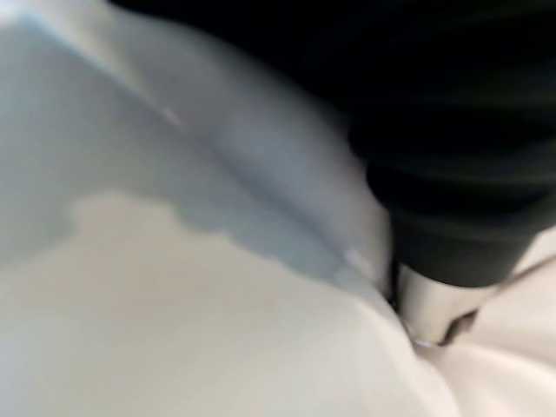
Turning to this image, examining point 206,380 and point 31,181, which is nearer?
point 206,380

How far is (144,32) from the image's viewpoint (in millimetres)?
91

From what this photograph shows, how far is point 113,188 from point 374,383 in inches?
5.61

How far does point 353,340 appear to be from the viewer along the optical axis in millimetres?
99

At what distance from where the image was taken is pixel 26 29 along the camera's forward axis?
127 millimetres

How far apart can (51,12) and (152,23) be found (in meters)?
0.08

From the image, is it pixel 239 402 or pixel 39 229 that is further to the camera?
pixel 39 229

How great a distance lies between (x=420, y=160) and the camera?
0.07 metres

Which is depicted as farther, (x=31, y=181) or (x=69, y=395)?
(x=31, y=181)

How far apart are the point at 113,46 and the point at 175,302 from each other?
10.4cm

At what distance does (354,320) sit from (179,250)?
7.2 cm

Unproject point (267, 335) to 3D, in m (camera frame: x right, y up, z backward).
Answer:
(-0.006, -0.042, -0.093)

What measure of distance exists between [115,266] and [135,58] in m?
0.08

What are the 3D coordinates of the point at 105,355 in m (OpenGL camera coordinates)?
(-0.054, -0.042, -0.079)

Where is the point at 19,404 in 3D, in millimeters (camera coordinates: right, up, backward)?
(-96, -68, -92)

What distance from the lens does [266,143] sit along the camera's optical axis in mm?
97

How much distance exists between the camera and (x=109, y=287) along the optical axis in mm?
87

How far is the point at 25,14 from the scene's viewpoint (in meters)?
0.12

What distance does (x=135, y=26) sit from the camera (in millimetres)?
91

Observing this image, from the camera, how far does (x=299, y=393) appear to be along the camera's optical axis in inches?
3.46

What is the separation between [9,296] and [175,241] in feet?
0.22
